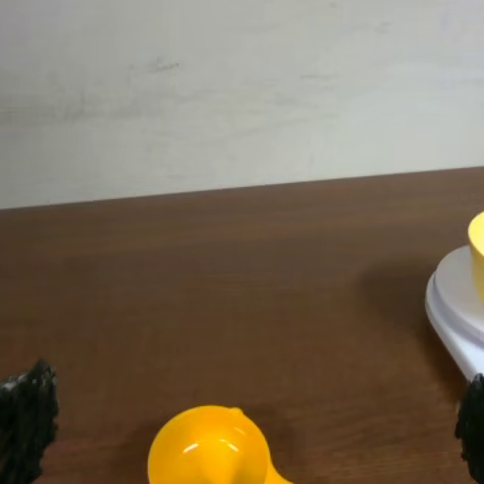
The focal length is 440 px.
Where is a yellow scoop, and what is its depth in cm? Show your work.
Position in the image: (209, 445)
Edges: (152, 445), (266, 445)
Size in pixels = 266 - 152 = 114 px
Physical size ~ 6.2 cm
Depth = focal length * physical size / size in pixels = 440 * 6.2 / 114 = 23.9 cm
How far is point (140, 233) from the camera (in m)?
0.522
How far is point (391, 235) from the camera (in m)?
0.486
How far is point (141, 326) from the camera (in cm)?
37.5
